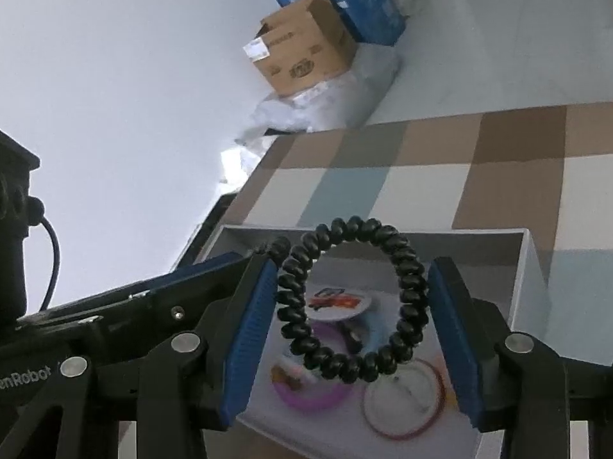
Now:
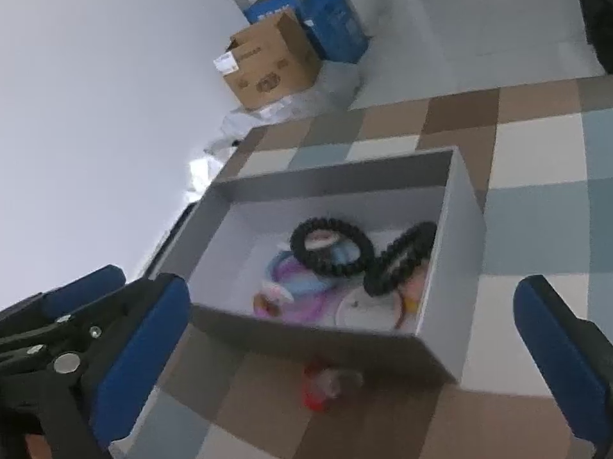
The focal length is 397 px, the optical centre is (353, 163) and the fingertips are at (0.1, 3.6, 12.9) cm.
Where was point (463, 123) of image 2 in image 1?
[523, 153]
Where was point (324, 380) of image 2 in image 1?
out of view
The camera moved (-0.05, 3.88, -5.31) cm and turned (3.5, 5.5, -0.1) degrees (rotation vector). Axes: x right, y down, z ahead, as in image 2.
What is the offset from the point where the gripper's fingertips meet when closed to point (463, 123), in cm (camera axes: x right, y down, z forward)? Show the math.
In image 1: (523, 153)
Lens distortion: small
Corrected for the turn = (523, 153) rotated by (-3.5, -5.5, 0.1) degrees = (480, 177)
Disparity in y = 177 - 123 = 54 px
Pixels from centre = 177 - 163 = 14 px
Depth = (focal length * move down - pixels from centre * move ahead) / disparity = (397 * 3.88 - 14 * (-5.31)) / 54 = (1540.36 - (-74.34)) / 54 = 1614.7 / 54 = 29.9 cm
Right of the camera ≈ 8.5 cm
Down from the camera ≈ -3.1 cm
Offset = (right, down, depth) - fingertips = (8.5, -3.1, 29.9) - (0.1, 3.6, 12.9) = (8.4, -6.7, 17.0) cm
Between the fingers? no
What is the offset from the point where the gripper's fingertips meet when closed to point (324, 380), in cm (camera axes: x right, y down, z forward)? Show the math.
In image 1: out of view, so can't triangulate
Depth ≈ 17.4 cm
Right of the camera ≈ -1.4 cm
Down from the camera ≈ 10.7 cm
Offset = (right, down, depth) - fingertips = (-1.4, 10.7, 17.4) - (0.1, 3.6, 12.9) = (-1.5, 7.1, 4.5) cm
Between the fingers? no
